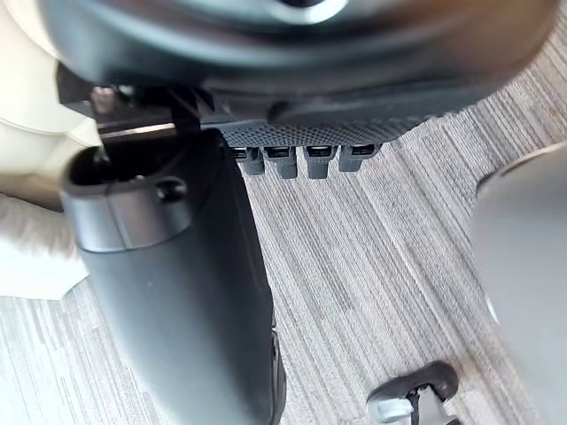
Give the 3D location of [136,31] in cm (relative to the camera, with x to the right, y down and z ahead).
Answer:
(-2.3, -2.8, 4.1)

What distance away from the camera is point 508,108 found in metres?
0.485

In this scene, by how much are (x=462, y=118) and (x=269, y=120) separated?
0.592 m

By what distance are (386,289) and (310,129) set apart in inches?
21.59

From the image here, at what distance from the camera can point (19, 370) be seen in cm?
107.0

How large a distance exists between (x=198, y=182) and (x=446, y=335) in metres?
0.618

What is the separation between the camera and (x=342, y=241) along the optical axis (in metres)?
0.593

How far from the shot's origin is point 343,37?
0.043 m

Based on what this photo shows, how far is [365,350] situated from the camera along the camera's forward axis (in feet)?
1.874

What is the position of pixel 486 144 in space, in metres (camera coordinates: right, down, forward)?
(0.372, -0.134, 0.499)

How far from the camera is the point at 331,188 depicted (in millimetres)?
603

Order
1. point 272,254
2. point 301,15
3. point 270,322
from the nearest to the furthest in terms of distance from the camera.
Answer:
point 301,15 < point 270,322 < point 272,254

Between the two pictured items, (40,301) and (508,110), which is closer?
(508,110)

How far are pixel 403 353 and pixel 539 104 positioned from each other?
0.533 m

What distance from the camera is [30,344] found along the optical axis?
103.5 centimetres

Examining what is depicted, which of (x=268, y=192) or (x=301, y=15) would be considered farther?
(x=268, y=192)

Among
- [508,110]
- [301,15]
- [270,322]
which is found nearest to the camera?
[301,15]

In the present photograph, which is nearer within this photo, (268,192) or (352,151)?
(352,151)

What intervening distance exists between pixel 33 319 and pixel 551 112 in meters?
1.681

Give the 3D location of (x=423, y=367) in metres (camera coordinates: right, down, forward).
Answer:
(0.270, 0.301, 0.531)

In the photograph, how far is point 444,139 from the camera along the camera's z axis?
20.70 inches

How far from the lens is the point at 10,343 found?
109.6cm

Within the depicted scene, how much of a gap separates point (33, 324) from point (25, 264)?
0.519 meters
